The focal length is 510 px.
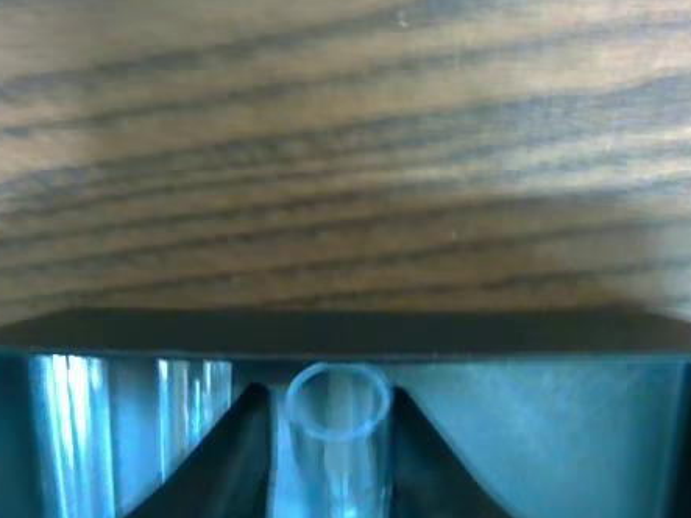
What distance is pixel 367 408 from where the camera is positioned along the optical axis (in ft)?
0.40

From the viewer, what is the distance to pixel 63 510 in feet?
0.42

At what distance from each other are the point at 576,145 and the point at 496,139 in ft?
0.06

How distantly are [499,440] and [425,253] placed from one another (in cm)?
5.3

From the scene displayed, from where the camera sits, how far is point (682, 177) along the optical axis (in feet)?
0.41

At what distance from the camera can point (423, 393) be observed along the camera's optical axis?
0.13 meters

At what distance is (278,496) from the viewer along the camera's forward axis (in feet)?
0.42

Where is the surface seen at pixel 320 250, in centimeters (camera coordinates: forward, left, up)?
(12.4, 0.6, 0.2)

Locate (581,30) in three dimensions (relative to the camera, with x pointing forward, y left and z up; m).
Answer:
(0.116, -0.053, 0.052)

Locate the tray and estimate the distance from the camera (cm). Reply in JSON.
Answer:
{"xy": [297, 333], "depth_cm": 10.2}

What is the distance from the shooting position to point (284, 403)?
121 millimetres

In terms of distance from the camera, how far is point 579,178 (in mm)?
123

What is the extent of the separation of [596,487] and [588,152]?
88mm

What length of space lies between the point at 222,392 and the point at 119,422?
30mm

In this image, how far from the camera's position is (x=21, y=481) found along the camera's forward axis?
121mm
